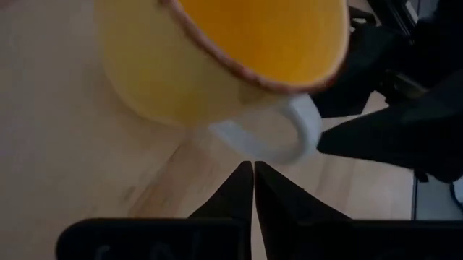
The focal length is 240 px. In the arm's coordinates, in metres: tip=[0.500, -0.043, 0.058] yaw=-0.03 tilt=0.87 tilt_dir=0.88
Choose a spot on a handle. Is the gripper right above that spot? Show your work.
Handle: at (299, 110)
Where the gripper would land: (200, 181)
Gap right in the image ≈ 0.003 m
Gap up in the image ≈ 0.023 m
Image right, in the arm's axes = (cos(yaw), sin(yaw)) = (cos(-0.03), sin(-0.03)) = (1.000, -0.030)
Image up, in the arm's axes = (-sin(yaw), cos(yaw)) = (0.030, 1.000)
Move = gap right · image right + gap up · image up = 0.003 · (1.000, -0.030) + 0.023 · (0.030, 1.000) = (0.004, 0.023) m
Target = tip + move = (0.500, -0.043) + (0.004, 0.023) = (0.504, -0.020) m
Distance to move = √(0.004² + 0.023²) = 0.023 m
Lined up (within 0.02 m)? 0.023 ≥ 0.02, so no
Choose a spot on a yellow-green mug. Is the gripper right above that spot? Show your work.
Yellow-green mug: at (210, 60)
Where the gripper would land: (200, 181)
Gap right in the image ≈ -0.047 m, ignoring height (the point only appears right of the landing spot because of the viewpoint)
Gap up in the image ≈ 0.022 m
Image right, in the arm's axes = (cos(yaw), sin(yaw)) = (cos(-0.03), sin(-0.03)) = (1.000, -0.030)
Image up, in the arm's axes = (-sin(yaw), cos(yaw)) = (0.030, 1.000)
Move = gap right · image right + gap up · image up = -0.047 · (1.000, -0.030) + 0.022 · (0.030, 1.000) = (-0.046, 0.023) m
Target = tip + move = (0.500, -0.043) + (-0.046, 0.023) = (0.454, -0.020) m
Distance to move = √((-0.046)² + 0.023²) = 0.051 m
Lined up (within 0.02 m)? 0.051 ≥ 0.02, so no
